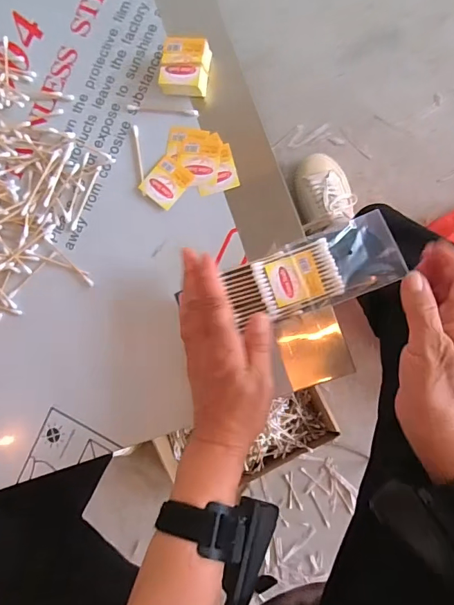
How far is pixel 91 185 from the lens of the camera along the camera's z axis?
1.364 ft

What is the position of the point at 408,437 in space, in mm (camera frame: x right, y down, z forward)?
(132, 98, 304)

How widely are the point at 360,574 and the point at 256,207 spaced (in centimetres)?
32.9

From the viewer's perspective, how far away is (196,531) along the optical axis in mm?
293

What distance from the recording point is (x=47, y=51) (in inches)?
17.12

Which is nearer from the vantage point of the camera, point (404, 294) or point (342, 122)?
point (404, 294)

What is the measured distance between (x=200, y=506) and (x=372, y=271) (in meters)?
0.24

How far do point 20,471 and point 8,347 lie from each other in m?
0.12

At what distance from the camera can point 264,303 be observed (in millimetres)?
375

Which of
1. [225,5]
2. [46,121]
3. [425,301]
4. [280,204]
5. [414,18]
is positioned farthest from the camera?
[225,5]

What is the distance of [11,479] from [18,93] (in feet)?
1.28

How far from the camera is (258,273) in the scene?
0.38 metres

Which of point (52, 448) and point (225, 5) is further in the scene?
point (225, 5)

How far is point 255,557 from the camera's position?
32.6 cm

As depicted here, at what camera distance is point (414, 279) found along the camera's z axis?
0.30 m

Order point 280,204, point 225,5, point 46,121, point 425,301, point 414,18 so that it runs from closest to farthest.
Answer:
point 425,301 → point 280,204 → point 46,121 → point 414,18 → point 225,5

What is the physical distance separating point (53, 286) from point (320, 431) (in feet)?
1.81

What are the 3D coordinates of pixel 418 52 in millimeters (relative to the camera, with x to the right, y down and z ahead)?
(394, -514, 859)

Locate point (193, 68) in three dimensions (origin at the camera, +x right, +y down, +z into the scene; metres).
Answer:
(-0.031, -0.215, 0.383)

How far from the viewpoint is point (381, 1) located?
3.064ft

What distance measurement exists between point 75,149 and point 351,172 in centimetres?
57.9

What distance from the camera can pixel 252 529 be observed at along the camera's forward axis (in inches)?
12.95

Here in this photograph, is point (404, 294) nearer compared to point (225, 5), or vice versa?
point (404, 294)
